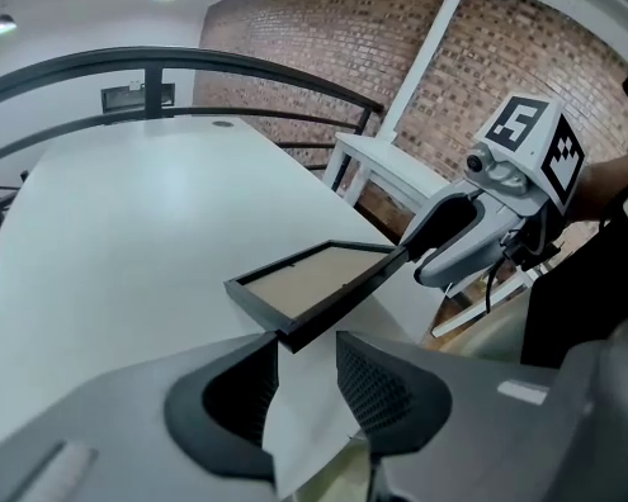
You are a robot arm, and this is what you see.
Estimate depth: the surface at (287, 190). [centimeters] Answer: 33.6
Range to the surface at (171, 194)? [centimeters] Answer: 23.8
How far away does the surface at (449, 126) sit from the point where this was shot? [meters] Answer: 1.048
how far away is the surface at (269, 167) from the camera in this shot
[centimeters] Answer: 37.4
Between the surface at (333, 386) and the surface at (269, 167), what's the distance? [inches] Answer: 15.2
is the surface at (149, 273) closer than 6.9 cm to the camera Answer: No
